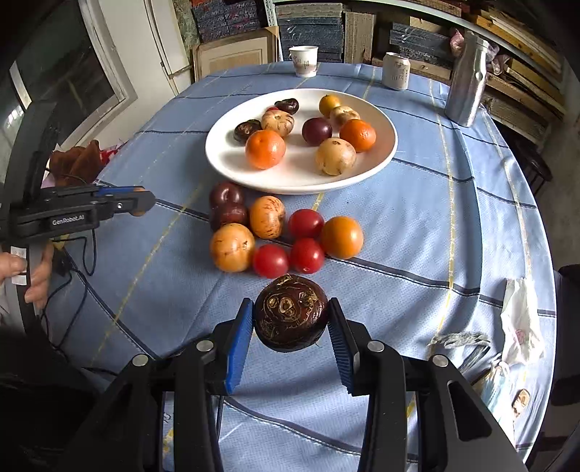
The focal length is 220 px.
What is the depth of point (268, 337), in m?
0.107
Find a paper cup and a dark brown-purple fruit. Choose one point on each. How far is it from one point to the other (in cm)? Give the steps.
Paper cup: pixel (304, 60), depth ≈ 40.6 cm
Dark brown-purple fruit: pixel (291, 313), depth ≈ 10.5 cm
Difference in the image plane ≈ 49.1 cm
Depth difference = 40.6 - 10.5 = 30.1 cm
Distance = √(difference in the image plane² + depth difference²) = √(49.1² + 30.1²) = 57.6 cm
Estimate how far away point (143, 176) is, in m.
0.319
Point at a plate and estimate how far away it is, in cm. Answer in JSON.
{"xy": [381, 160], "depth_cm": 22.3}
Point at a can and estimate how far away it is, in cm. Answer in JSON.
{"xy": [395, 71], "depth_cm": 34.1}
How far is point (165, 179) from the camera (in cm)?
30.1
